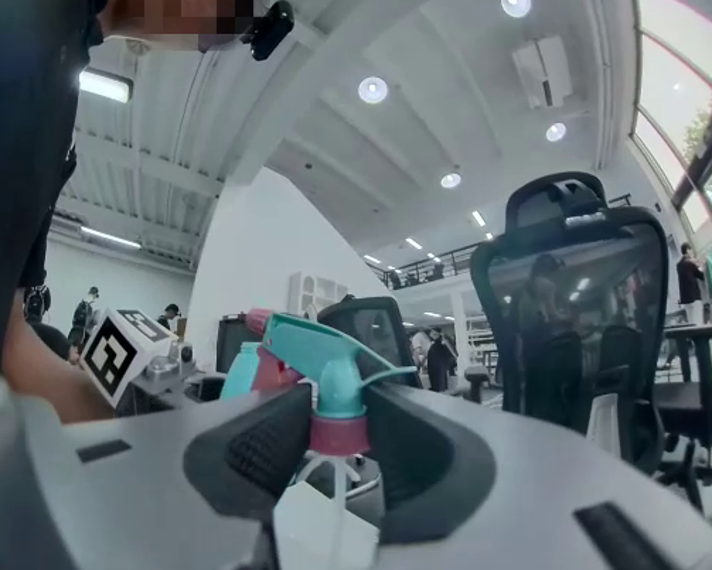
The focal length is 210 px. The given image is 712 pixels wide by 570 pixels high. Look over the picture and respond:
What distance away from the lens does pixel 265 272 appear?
2.682 metres

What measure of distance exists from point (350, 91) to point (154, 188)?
3.466 metres

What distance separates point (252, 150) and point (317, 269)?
2.157 m

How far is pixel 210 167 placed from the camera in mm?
1856

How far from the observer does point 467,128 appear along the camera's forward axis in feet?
12.160

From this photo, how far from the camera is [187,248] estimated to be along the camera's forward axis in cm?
328.8

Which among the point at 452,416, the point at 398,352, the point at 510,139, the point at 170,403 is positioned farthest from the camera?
the point at 510,139

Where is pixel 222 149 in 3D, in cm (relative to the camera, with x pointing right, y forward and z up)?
(-131.3, 167.0, 135.7)

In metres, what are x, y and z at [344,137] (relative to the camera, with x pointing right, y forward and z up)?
(-0.196, 3.807, 2.997)

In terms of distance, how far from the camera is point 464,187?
16.766ft

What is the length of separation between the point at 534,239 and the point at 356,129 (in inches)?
174.23

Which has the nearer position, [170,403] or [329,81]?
[170,403]

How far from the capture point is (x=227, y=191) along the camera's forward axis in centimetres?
171.5

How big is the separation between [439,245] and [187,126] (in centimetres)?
631.8

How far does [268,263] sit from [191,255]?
2.013 m

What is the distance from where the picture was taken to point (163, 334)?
0.554 feet

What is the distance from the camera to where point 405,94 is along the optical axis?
10.031ft

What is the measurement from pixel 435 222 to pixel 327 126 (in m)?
3.704

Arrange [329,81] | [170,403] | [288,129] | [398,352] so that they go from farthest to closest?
[288,129], [329,81], [398,352], [170,403]

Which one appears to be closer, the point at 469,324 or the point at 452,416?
the point at 452,416

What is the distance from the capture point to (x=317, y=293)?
3.146 m

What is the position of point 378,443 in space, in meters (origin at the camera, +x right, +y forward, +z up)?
(0.012, 0.094, -0.080)

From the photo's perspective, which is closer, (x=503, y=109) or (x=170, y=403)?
(x=170, y=403)
